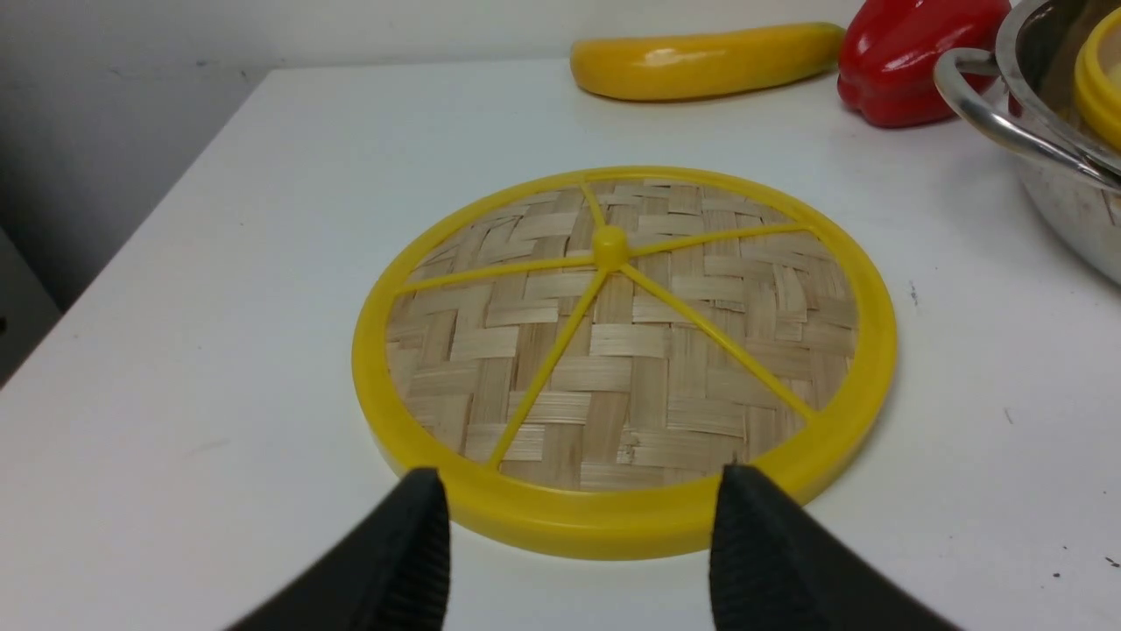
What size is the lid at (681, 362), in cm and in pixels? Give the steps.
Physical size ≈ 20.2 cm
Edges: (354, 362), (893, 362)
Size in pixels = 893 - 354 = 539 px
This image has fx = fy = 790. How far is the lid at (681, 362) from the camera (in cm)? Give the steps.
Depth = focal length * physical size / size in pixels = 790 * 20.2 / 539 = 29.6 cm
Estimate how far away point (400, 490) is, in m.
0.106
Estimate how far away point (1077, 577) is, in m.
0.242
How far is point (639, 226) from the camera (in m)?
0.346
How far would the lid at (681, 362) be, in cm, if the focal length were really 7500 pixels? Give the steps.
Depth = focal length * physical size / size in pixels = 7500 * 20.2 / 539 = 281.1 cm
